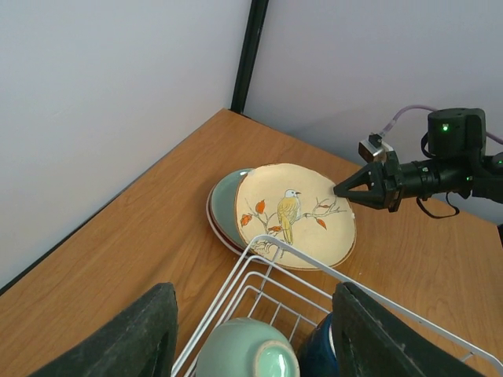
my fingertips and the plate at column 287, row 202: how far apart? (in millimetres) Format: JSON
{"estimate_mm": 416}
